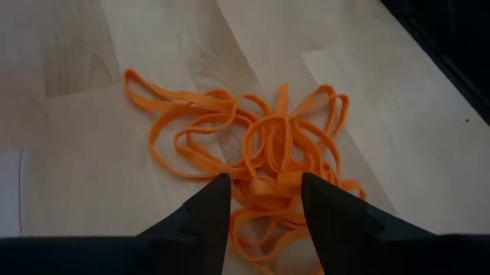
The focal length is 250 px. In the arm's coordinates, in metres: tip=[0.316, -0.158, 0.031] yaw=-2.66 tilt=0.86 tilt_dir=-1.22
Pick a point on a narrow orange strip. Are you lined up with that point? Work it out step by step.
Narrow orange strip: pixel (266, 173)
Going straight down, the gripper lands at: (260, 196)
Error right in the picture ~ 0.005 m
Error up in the picture ~ 0.016 m
Picture right, in the arm's axes = (cos(yaw), sin(yaw)) = (cos(-2.66), sin(-2.66)) = (-0.886, -0.463)
Picture up, in the arm's axes = (-sin(yaw), cos(yaw)) = (0.463, -0.886)
Move = error right * picture right + error up * picture up = 0.005 * (-0.886, -0.463) + 0.016 * (0.463, -0.886) = (0.003, -0.016) m
New position = tip + move = (0.316, -0.158) + (0.003, -0.016) = (0.319, -0.174) m
Length of the move = sqrt(0.003**2 + (-0.016)**2) = 0.016 m
Lined up (within 0.02 m)? 0.016 < 0.02, so yes
